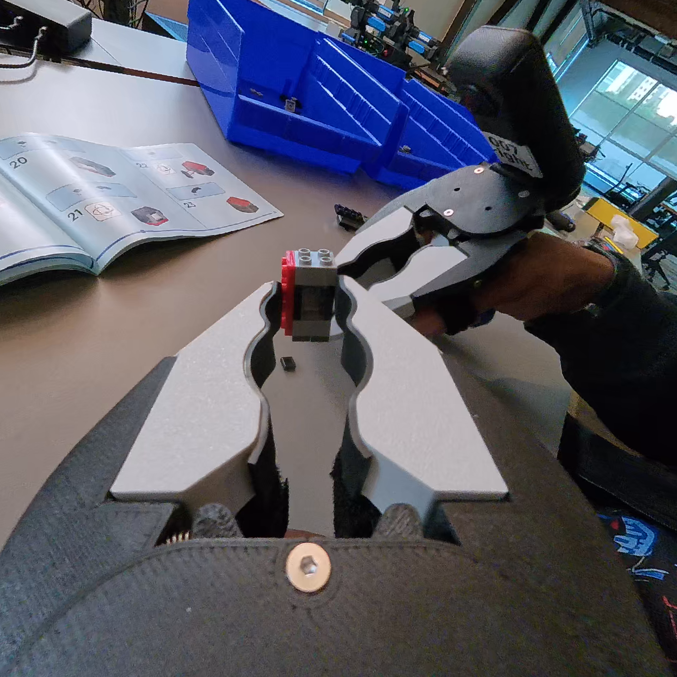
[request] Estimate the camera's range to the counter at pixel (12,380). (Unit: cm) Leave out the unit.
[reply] 14.7
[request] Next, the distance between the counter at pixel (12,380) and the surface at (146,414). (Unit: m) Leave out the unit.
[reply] 0.123
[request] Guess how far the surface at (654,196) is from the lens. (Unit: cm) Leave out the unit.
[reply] 168.5
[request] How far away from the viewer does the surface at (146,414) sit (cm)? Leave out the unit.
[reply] 7.6
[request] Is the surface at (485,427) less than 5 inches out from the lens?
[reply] yes
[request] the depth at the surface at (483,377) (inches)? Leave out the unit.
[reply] 12.8
